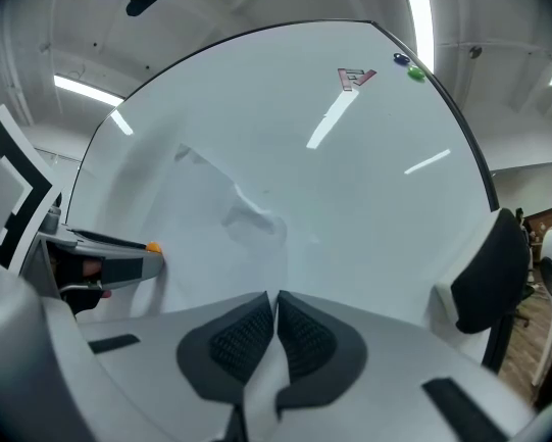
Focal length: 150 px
the point at (281, 141) depth estimate	14.8 centimeters
measured distance the point at (323, 86) to the point at (281, 141)	10.5 centimeters
the point at (261, 158) range from camera	14.9 centimeters
